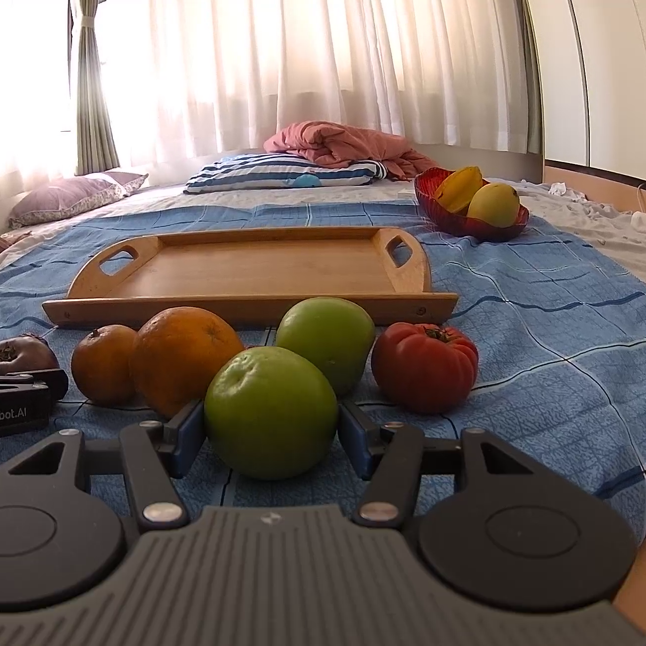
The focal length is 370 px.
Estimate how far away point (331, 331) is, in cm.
19.3
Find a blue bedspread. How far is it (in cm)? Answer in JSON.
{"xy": [576, 342], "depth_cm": 21.2}
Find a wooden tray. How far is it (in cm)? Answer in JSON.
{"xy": [247, 277], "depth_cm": 38.8}
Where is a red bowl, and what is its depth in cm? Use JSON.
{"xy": [457, 225], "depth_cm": 51.4}
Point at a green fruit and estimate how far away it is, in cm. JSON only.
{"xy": [270, 404], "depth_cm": 11.9}
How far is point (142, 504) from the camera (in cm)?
5.9
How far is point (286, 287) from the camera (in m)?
0.353
